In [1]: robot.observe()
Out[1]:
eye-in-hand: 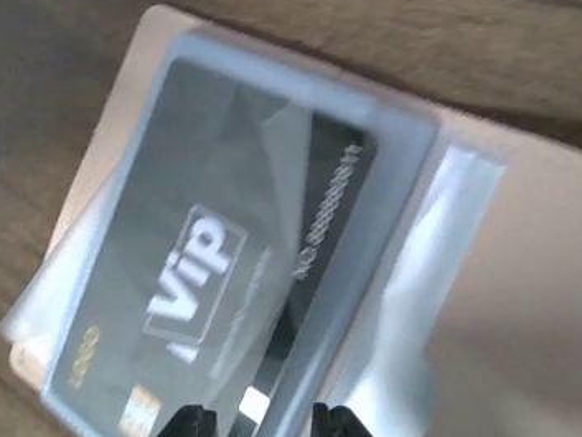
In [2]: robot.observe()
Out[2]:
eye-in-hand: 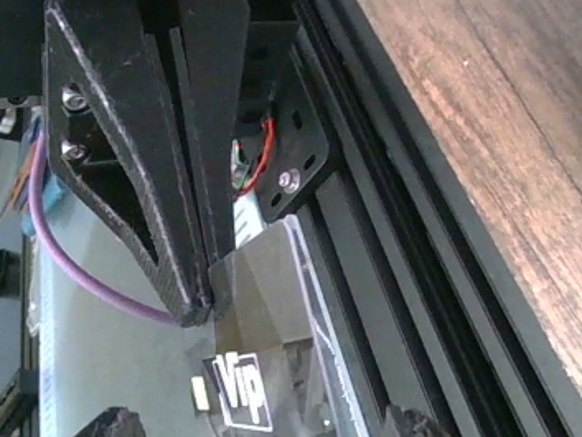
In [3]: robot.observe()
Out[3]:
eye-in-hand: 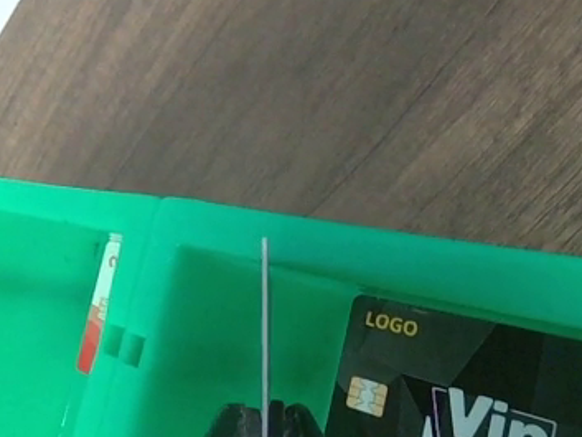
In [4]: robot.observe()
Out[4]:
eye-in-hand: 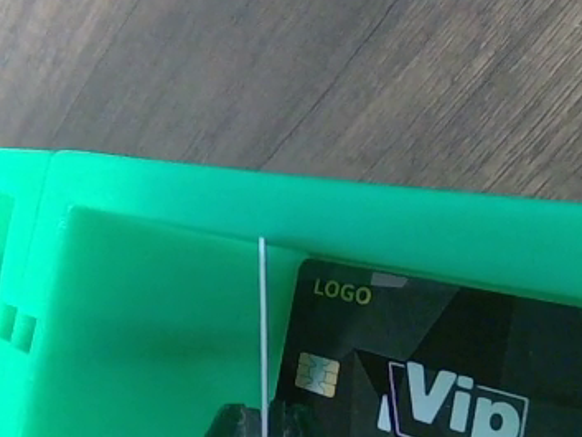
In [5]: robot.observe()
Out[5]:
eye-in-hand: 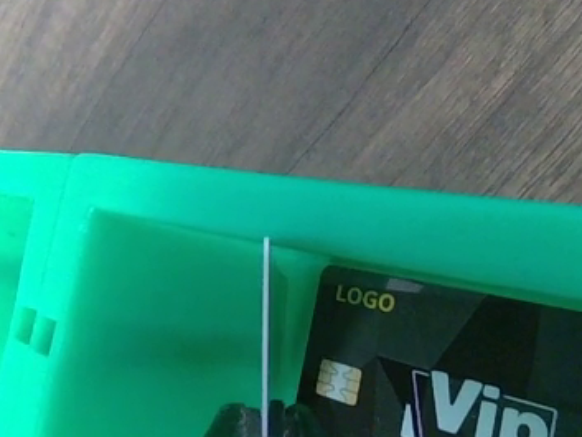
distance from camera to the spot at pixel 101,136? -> 9.7 inches.
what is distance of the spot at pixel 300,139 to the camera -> 7.6 inches.
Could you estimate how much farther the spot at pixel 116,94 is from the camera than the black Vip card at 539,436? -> 4.6 inches.
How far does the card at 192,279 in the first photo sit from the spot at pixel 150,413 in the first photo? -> 1.2 inches.
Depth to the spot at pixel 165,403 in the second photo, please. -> 18.7 inches.
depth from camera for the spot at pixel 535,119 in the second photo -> 11.0 inches.
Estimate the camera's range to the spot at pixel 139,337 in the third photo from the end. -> 5.5 inches.
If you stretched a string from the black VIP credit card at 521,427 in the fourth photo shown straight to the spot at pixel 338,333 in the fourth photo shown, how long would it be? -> 1.8 inches.
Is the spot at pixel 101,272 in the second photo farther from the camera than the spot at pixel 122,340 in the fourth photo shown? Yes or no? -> Yes.
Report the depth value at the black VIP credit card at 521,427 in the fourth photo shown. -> 5.0 inches.
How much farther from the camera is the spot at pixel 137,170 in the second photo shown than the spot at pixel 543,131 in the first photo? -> 1.0 inches.
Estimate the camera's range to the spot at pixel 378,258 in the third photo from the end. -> 4.5 inches.
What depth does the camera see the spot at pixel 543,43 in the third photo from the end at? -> 7.4 inches.
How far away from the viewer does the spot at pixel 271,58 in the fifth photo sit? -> 8.1 inches.
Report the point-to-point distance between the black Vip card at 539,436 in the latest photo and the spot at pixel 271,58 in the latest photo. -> 5.2 inches.
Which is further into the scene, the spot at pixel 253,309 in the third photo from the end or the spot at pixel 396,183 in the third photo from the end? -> The spot at pixel 396,183 in the third photo from the end.
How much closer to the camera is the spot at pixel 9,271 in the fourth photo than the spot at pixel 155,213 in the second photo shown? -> 1.0 inches.
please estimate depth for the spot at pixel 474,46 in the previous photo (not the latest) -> 6.3 inches.
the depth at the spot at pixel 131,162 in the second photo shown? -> 5.7 inches.
